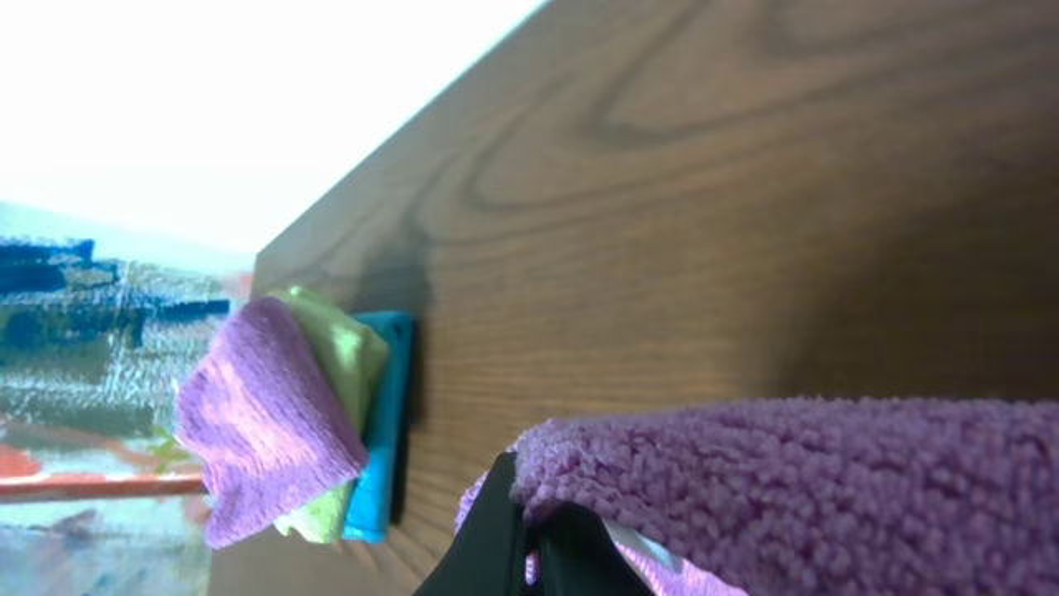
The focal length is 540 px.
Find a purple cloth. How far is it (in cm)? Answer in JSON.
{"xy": [267, 427], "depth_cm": 32.9}
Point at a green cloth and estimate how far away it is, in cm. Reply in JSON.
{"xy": [351, 350], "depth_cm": 33.8}
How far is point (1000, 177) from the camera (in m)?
0.139
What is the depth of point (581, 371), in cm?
24.6
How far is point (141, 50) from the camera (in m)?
0.436
